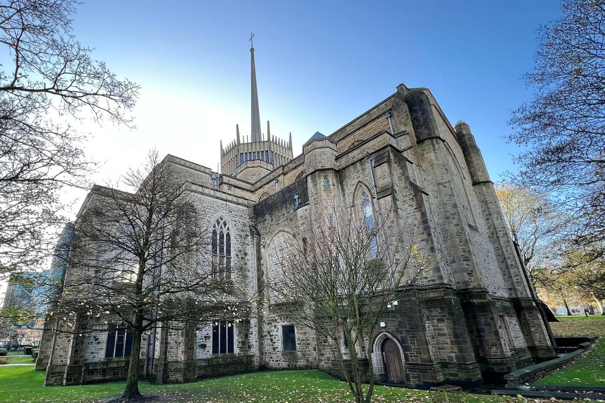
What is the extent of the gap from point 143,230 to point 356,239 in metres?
8.91

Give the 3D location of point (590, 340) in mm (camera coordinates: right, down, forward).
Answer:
(20122, 9710, 20250)

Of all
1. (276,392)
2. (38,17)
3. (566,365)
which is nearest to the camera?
(38,17)

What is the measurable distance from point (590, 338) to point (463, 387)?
18087 millimetres

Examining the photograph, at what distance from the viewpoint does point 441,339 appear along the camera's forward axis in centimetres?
1173

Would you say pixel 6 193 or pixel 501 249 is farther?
pixel 501 249

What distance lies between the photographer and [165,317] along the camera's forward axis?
10.4 metres

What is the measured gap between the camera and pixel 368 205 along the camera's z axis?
1553 centimetres

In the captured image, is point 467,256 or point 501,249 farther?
point 501,249

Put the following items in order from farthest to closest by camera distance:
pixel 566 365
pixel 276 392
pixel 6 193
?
pixel 566 365 → pixel 276 392 → pixel 6 193

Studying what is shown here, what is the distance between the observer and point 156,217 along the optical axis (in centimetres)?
1381

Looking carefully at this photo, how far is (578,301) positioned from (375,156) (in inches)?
1891

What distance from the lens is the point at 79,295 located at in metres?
11.5

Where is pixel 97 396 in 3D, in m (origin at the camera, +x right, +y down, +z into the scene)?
(-7.49, 7.13, 10.55)

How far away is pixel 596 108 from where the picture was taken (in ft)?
27.0

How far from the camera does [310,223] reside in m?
16.3

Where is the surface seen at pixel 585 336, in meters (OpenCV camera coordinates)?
(21.69, 10.34, 22.19)

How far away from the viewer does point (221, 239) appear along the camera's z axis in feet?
62.6

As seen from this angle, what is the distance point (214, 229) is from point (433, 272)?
13.1 metres

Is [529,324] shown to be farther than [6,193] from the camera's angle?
Yes

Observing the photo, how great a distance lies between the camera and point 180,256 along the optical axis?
1355 centimetres

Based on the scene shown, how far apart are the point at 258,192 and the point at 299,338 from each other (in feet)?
52.0

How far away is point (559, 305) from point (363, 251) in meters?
61.0
